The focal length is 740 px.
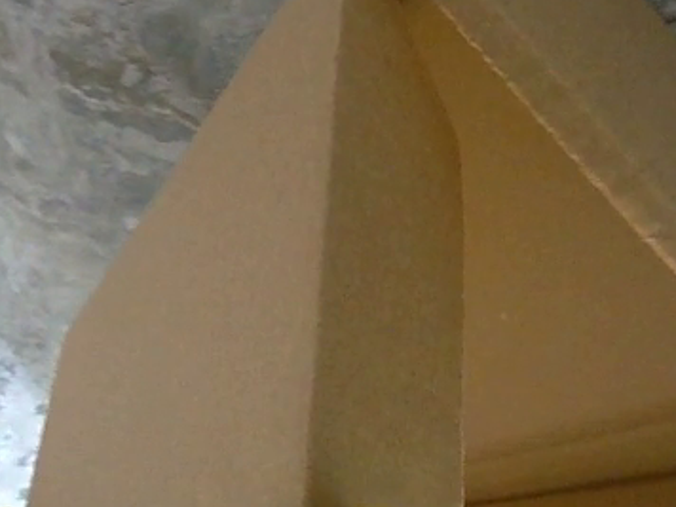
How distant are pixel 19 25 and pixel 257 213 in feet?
0.888

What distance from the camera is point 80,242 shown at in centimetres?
44.8

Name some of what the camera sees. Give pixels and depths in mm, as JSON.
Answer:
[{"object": "box", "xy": [308, 196], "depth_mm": 114}]

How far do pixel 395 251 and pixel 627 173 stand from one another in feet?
0.143

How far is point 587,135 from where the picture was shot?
13.0 centimetres

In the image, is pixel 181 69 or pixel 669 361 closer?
pixel 669 361

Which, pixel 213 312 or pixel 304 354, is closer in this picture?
pixel 304 354

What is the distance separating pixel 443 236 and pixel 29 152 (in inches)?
13.88

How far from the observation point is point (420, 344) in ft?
0.385

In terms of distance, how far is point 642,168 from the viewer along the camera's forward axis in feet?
0.426

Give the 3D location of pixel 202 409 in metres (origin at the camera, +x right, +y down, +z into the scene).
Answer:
(-0.024, 0.027, 0.127)

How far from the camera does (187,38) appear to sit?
0.882ft

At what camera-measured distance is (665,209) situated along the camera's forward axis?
0.130m

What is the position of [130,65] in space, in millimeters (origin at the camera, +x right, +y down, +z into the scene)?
(-86, -78, 302)

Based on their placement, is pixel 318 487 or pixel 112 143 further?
pixel 112 143

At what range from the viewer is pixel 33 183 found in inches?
17.49

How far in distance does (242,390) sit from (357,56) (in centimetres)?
5.9

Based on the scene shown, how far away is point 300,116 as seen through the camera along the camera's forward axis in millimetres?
127
